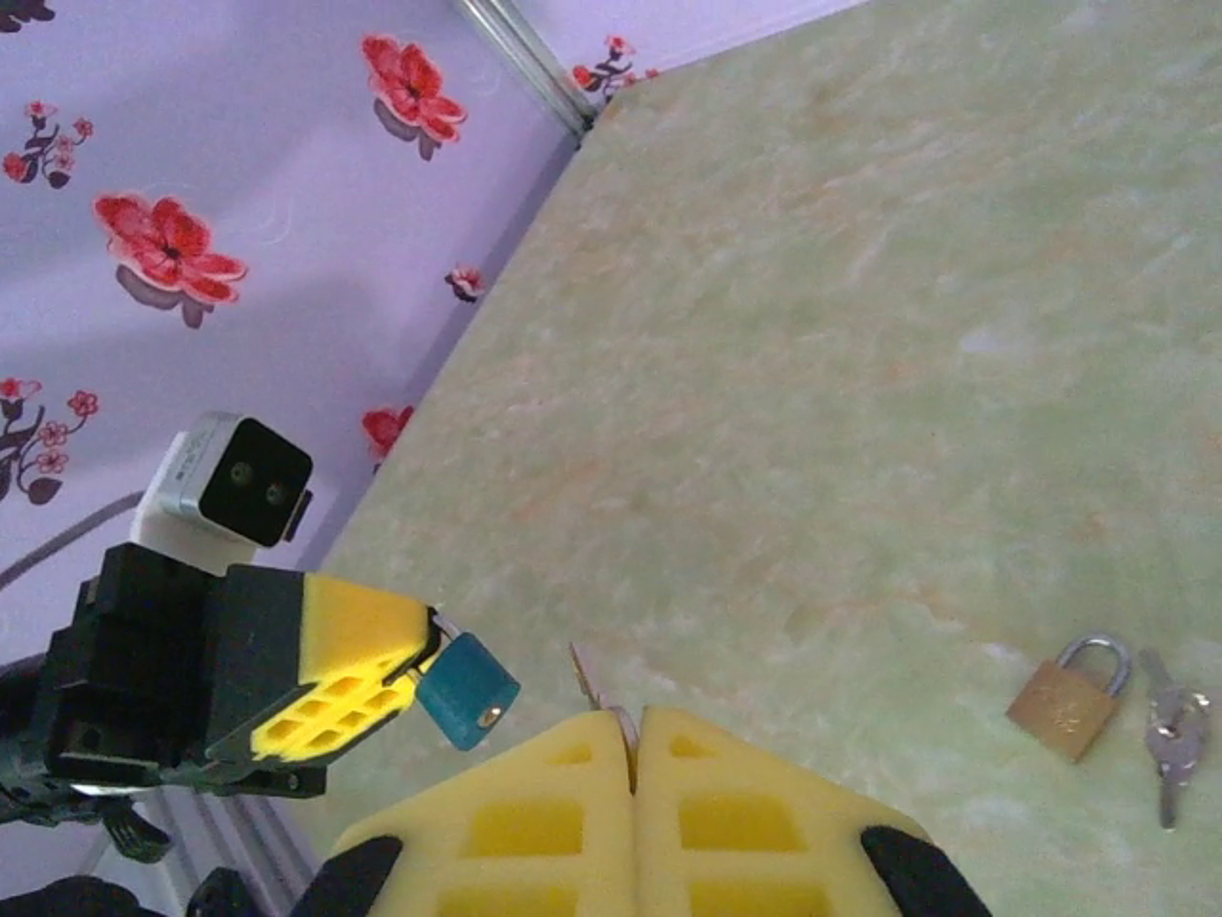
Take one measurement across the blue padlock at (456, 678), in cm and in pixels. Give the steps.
Physical size ≈ 2.4 cm
Endpoints: (426, 709), (485, 649)
Apparent size = √((485 - 426)² + (709 - 649)²) = 84 px
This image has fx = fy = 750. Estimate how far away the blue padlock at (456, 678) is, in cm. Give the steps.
Depth = focal length · physical size / apparent size = 750 · 2.4 / 84 = 21.4 cm
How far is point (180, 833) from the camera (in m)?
0.566
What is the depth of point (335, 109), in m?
0.680
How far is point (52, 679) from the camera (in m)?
0.212
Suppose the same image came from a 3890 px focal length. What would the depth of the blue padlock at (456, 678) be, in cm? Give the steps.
Depth = focal length · physical size / apparent size = 3890 · 2.4 / 84 = 111.1 cm
